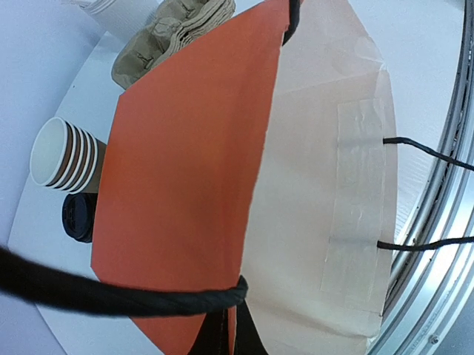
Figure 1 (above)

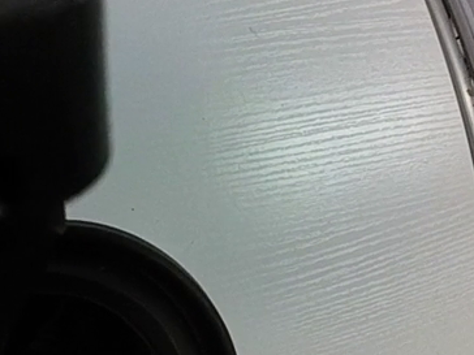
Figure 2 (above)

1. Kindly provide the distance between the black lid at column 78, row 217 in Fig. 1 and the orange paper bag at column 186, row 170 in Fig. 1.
310 millimetres.
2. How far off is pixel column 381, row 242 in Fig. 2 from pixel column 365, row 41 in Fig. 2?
106 millimetres.
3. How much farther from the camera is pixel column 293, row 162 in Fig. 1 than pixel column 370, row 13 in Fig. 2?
65 millimetres.
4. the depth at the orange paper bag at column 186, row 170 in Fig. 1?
140 millimetres.
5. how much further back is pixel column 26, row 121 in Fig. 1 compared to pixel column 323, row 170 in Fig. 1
183 millimetres.
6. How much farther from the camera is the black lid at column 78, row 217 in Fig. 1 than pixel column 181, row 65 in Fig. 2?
137 millimetres.
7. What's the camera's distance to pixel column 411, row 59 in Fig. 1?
259 millimetres.
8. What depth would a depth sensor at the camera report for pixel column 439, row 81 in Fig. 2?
230 millimetres.
